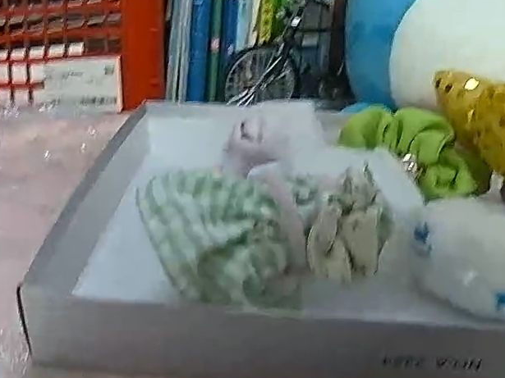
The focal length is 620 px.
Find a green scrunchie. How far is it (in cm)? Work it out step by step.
Location: (422, 138)
Opposite edges: (360, 111), (485, 190)
Size in the image = sqrt((485 - 360)^2 + (190 - 111)^2) = 148 px
Actual size: about 7.8 cm
Distance from the camera = focal length * actual size / size in the image = 620 * 7.8 / 148 = 32.7 cm
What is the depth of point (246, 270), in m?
0.209
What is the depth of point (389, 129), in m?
0.317
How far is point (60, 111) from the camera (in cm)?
44.1
